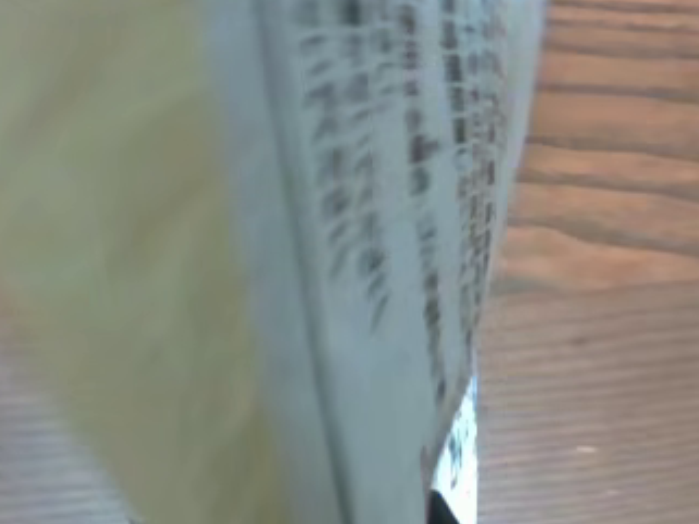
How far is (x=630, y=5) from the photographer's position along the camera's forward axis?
0.216m

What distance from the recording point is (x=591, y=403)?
0.733ft

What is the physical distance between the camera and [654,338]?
0.225m

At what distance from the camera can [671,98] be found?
220mm

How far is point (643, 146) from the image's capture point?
0.721ft

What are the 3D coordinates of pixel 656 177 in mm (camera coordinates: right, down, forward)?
(97, -27, 221)

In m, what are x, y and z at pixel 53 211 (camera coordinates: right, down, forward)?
(-0.079, -0.013, 0.191)

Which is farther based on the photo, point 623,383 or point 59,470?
point 623,383

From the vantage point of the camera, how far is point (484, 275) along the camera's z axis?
0.214 m

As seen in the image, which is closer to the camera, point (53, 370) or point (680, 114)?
point (53, 370)

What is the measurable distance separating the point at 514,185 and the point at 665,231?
53mm

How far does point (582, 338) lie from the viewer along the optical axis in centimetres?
22.1

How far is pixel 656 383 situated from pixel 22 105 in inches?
8.11

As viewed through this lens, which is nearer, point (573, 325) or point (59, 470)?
point (59, 470)

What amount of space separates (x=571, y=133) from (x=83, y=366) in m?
0.158

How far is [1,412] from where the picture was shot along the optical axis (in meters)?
0.196

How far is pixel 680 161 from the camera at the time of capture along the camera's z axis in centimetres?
22.2

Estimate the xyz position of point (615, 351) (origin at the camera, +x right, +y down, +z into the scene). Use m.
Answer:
(0.085, 0.029, 0.223)

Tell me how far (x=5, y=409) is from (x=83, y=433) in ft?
0.072

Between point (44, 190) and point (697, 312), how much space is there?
0.661ft

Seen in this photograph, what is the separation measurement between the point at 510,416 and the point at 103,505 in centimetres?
12.4
